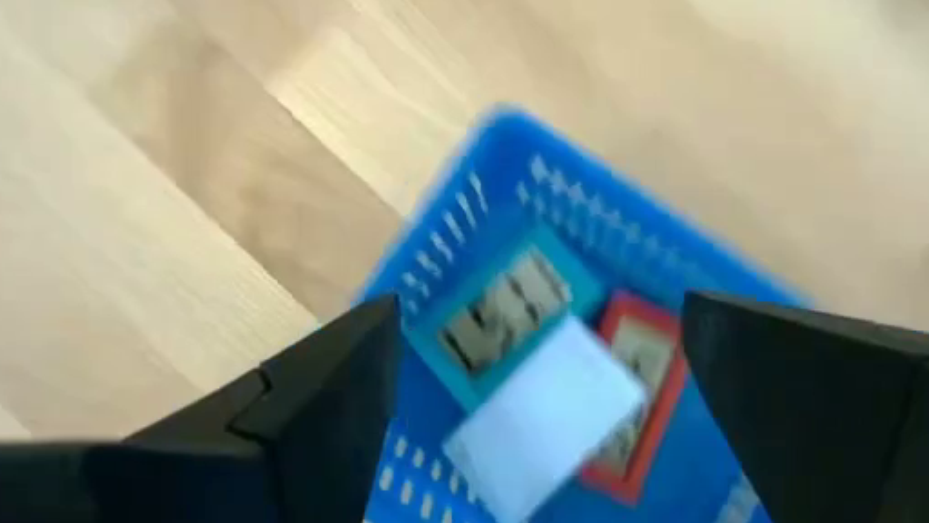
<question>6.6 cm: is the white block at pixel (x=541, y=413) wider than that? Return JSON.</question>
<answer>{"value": false}</answer>
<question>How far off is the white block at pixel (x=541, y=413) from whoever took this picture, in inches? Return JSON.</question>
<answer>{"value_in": 7.3}</answer>
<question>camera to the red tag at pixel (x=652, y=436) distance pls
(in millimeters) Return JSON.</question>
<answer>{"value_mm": 201}</answer>
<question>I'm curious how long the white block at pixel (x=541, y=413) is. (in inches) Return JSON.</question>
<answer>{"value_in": 2.4}</answer>
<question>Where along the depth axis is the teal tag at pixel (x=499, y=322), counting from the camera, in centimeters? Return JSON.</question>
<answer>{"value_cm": 20.4}</answer>
